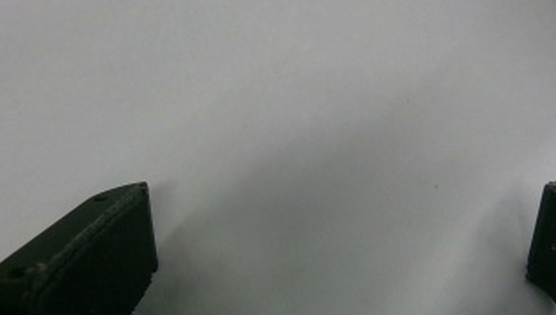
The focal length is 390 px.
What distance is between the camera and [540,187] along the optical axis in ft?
0.365

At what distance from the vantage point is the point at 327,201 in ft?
0.376

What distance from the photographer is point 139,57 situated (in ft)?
0.470

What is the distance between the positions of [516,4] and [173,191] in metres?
0.145

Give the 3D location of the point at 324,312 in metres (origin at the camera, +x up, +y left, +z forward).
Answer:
(-0.041, -0.013, 0.101)

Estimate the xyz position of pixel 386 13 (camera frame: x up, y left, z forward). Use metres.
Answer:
(0.055, -0.042, 0.146)

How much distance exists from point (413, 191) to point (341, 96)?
1.56 inches

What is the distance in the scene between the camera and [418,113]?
0.411 ft

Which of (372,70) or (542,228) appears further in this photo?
(372,70)

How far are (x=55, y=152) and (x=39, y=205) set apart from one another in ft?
0.059

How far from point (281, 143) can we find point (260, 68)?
0.101ft

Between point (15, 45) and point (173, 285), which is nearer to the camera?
point (173, 285)

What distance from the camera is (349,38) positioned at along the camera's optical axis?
141mm

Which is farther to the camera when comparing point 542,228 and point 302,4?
point 302,4

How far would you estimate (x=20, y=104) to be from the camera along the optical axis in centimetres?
13.8

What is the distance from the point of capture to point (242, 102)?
13.2 cm

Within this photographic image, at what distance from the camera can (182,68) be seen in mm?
140

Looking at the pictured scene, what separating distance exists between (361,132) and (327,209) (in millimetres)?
28

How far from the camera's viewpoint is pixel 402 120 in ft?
0.409

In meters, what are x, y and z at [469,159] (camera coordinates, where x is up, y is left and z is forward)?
(-0.001, -0.060, 0.117)
